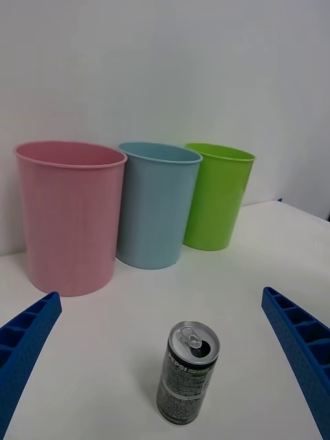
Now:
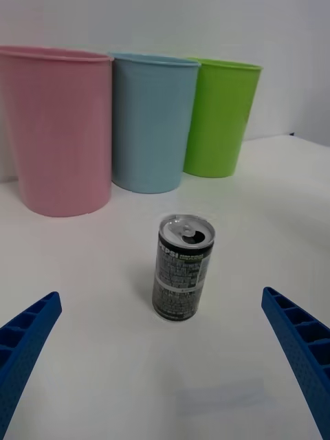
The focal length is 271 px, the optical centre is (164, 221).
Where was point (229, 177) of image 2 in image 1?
[224, 249]
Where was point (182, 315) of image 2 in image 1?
[186, 420]
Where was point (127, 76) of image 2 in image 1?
[137, 170]
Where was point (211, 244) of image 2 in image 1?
[216, 358]
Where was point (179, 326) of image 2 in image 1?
[182, 428]
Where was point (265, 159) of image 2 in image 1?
[257, 229]
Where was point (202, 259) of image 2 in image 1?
[208, 372]
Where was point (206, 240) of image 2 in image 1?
[212, 353]
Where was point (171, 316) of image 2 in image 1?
[175, 420]
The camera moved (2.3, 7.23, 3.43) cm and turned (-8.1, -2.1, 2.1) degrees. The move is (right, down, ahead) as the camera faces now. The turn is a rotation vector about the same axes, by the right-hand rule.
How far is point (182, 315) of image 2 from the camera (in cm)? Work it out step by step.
Match in image 1: (186, 420)
Lens distortion: small
Without the rotation = (186, 420) rotated by (8.1, 2.1, -2.1) degrees = (200, 366)
Disparity in y = 366 - 315 = 51 px
Pixels from centre = 366 - 221 = 145 px
Depth = (focal length · move down - pixels from centre · move ahead) / disparity = (271 · 7.23 - 145 · 3.43) / 51 = (1959.33 - 497.35) / 51 = 1461.98 / 51 = 28.7 cm
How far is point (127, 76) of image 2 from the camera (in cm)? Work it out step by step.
Match in image 1: (137, 170)
Lens distortion: small
Without the rotation = (137, 170) rotated by (8.1, 2.1, -2.1) degrees = (144, 130)
Disparity in y = 130 - 76 = 54 px
Pixels from centre = 130 - 221 = -91 px
Depth = (focal length · move down - pixels from centre · move ahead) / disparity = (271 · 7.23 - (-91) · 3.43) / 54 = (1959.33 - (-312.13)) / 54 = 2271.46 / 54 = 42.1 cm
